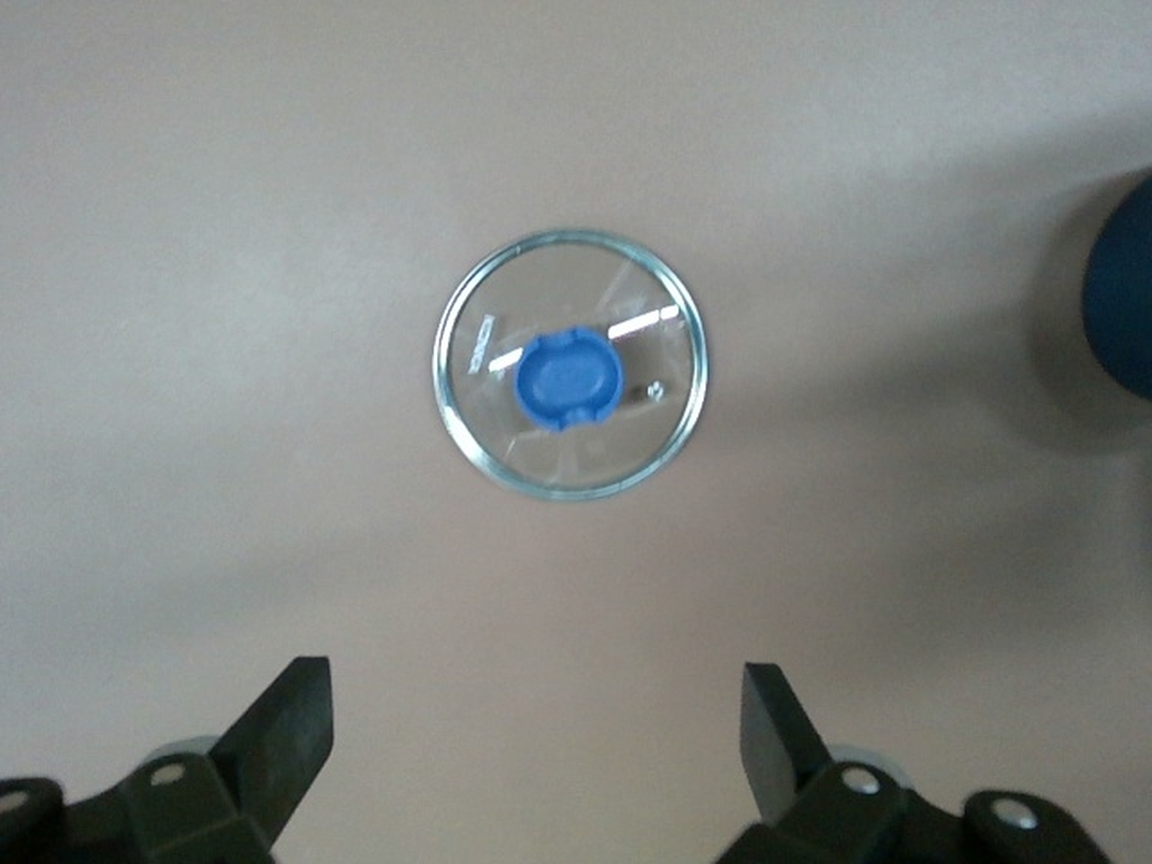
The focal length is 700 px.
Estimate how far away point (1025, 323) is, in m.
0.440
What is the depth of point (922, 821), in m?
0.102
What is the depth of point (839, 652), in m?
0.489
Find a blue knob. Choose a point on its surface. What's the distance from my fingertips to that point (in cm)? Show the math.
Where the fingertips would meet: at (537, 703), depth ~ 16.4 cm
Blue knob: at (569, 369), depth ~ 39.6 cm
Forward = object depth - fingertip depth = 39.6 - 16.4 = 23.2 cm
Right of the fingertips ~ 0.4 cm
Down from the fingertips ~ -10.2 cm
Straight-line distance = sqrt(forward**2 + right**2 + down**2) = sqrt(23.2**2 + 0.4**2 + (-10.2)**2) = 25.3 cm
